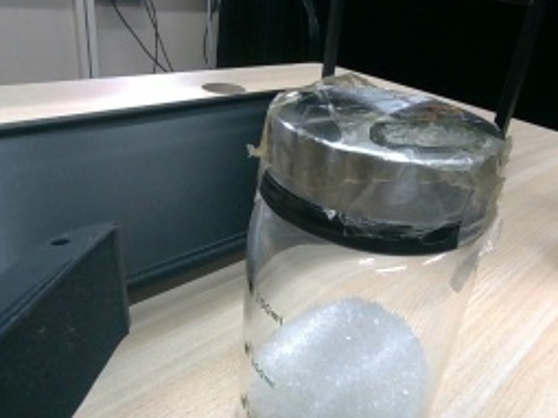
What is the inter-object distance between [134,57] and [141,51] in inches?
1.35

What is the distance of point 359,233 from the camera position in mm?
100

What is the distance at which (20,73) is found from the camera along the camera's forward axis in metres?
1.508

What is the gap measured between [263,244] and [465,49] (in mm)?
1091

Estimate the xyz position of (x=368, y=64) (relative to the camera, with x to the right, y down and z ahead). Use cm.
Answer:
(24.4, -39.1, 126.5)

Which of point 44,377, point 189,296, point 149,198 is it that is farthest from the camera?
point 149,198

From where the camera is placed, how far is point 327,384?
0.119 m

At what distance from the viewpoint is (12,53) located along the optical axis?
4.827 feet

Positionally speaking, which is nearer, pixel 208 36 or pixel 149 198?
pixel 149 198

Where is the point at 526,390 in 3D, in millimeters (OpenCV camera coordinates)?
(101, 74, 186)

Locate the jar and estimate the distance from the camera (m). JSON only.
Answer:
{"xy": [366, 268], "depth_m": 0.103}

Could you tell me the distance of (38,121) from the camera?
372mm

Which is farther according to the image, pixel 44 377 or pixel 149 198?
pixel 149 198

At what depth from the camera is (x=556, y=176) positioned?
410mm

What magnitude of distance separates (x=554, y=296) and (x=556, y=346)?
0.142 ft

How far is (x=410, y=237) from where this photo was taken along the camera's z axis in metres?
0.099

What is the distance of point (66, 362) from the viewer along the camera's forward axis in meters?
0.074

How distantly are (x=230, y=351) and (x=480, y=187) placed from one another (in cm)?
13.2
